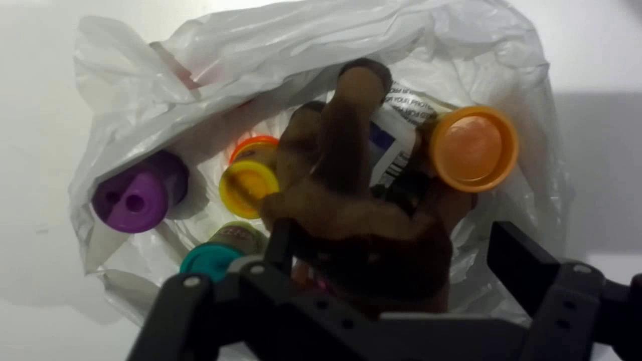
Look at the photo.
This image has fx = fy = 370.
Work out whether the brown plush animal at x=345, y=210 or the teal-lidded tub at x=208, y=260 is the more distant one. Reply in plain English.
Of the brown plush animal at x=345, y=210 and the teal-lidded tub at x=208, y=260, the more distant from the viewpoint is the teal-lidded tub.
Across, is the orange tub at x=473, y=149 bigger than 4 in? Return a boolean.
False
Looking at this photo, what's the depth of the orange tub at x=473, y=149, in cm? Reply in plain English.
The distance from the camera to the orange tub at x=473, y=149 is 21.5 cm.
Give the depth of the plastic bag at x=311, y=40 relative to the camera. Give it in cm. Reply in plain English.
Relative to the camera, the plastic bag at x=311, y=40 sits at a depth of 19.6 cm.
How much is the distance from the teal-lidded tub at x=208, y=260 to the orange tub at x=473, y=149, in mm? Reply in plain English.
The real-world distance between the teal-lidded tub at x=208, y=260 and the orange tub at x=473, y=149 is approximately 179 mm.
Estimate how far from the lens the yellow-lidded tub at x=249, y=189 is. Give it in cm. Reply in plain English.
The distance between the lens and the yellow-lidded tub at x=249, y=189 is 22.3 cm.
